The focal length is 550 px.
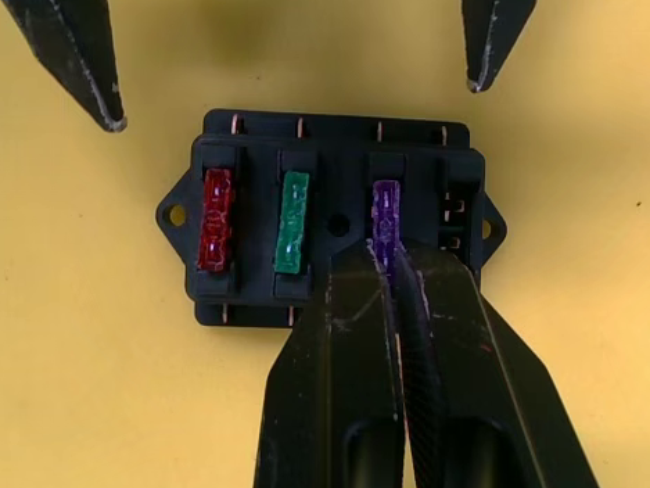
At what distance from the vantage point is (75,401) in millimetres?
139

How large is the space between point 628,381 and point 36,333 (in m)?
0.15

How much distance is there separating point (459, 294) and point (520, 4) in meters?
0.05

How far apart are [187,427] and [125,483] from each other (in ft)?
0.07

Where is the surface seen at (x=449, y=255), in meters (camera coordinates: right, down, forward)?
(0.020, 0.002, 0.088)

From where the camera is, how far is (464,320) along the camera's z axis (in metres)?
0.07

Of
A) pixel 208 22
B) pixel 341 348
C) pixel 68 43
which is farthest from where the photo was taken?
pixel 208 22

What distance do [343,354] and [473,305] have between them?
2.0cm

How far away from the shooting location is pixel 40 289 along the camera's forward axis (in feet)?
0.45

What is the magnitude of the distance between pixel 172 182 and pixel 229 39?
3.9 centimetres

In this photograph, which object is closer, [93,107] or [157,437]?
[93,107]

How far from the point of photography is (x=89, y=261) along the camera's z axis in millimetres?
137

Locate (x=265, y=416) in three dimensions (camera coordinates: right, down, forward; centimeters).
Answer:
(-0.7, 1.9, 6.2)

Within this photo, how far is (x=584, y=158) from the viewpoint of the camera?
0.460 feet

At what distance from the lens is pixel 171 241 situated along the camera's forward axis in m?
0.13

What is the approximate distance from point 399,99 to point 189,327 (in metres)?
0.08

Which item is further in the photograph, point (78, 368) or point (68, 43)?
point (78, 368)

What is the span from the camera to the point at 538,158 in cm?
14.0

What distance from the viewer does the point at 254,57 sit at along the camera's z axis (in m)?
0.14

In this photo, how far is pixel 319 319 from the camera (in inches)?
2.85

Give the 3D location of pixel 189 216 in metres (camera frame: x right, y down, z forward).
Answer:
(-0.032, -0.007, 0.129)

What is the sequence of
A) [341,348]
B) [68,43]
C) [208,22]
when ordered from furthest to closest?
[208,22], [68,43], [341,348]

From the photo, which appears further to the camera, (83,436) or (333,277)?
(83,436)
